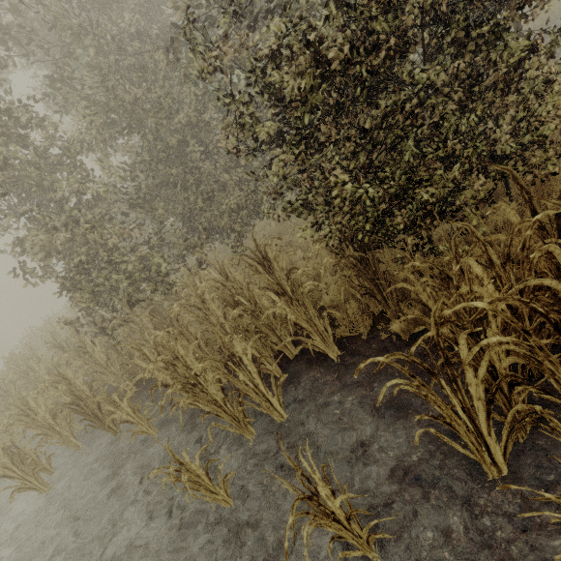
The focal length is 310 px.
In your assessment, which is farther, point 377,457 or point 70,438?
point 70,438

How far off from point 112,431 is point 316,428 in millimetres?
4815

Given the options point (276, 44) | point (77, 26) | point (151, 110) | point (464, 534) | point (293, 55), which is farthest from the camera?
point (151, 110)

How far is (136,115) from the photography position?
23.6ft

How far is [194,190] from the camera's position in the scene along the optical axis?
820 centimetres

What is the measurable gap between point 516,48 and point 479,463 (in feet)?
13.7

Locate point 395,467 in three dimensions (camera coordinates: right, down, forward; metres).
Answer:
(1.08, 1.76, 2.97)

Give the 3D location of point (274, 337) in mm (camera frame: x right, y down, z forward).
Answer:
(-101, 882, 4885)

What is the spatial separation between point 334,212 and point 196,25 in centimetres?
273

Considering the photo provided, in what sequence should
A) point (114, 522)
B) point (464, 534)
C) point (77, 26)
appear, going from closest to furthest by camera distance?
point (464, 534) → point (114, 522) → point (77, 26)

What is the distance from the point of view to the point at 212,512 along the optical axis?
147 inches

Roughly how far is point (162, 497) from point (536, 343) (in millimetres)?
4865

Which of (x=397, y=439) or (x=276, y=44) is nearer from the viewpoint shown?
(x=276, y=44)

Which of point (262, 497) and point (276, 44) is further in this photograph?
point (262, 497)

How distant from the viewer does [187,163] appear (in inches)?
331

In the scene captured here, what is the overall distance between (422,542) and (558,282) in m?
2.18

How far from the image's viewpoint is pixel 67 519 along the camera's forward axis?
17.0 ft

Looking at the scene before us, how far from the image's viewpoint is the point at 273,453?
12.8 feet

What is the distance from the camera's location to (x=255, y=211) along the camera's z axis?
10.1m

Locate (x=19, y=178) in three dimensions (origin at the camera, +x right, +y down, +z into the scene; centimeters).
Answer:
(-546, -215, 640)

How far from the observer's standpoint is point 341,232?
3970mm

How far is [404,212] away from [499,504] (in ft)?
8.47
